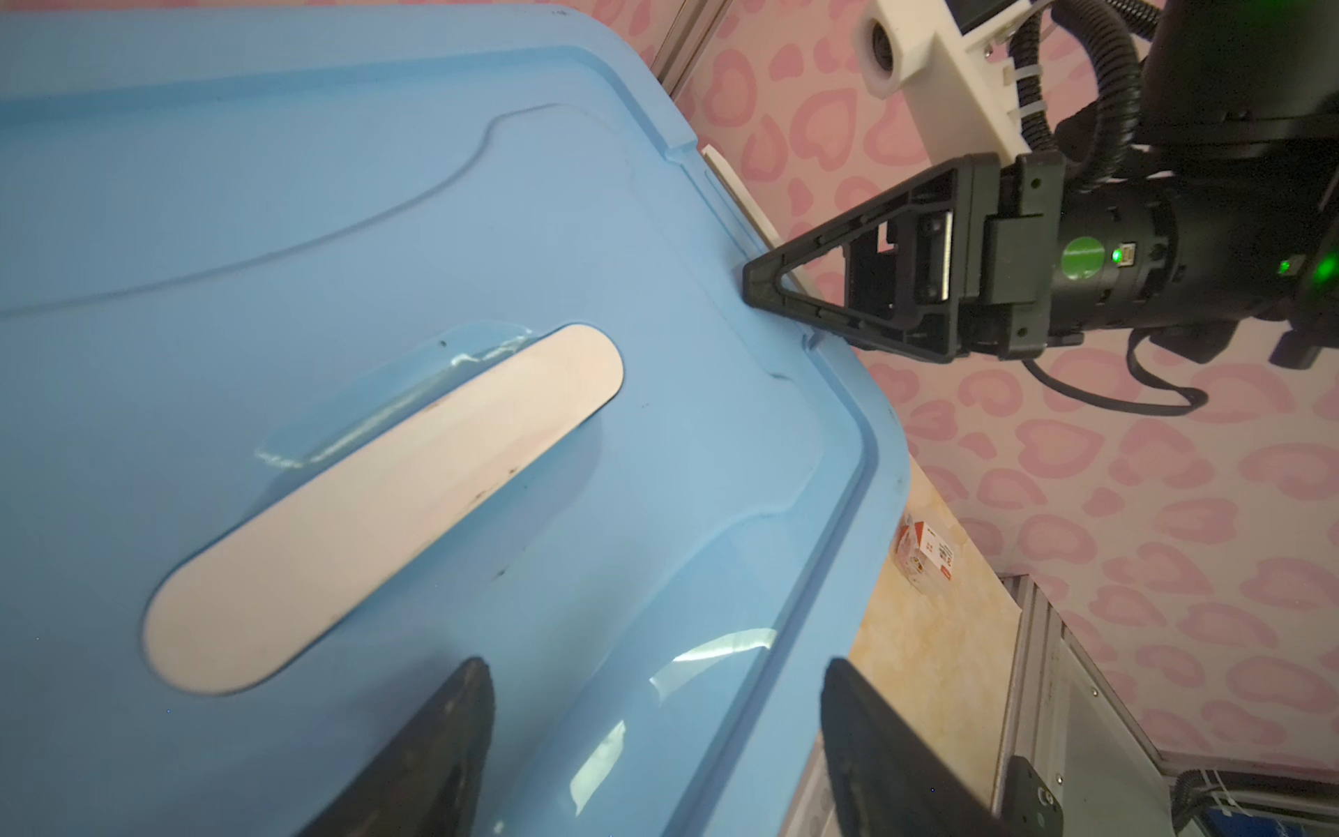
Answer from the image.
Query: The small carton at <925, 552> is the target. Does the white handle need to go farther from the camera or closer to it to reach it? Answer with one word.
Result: Farther.
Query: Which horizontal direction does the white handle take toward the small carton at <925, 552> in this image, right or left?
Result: Right.
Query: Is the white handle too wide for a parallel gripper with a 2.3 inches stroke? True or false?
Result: False.
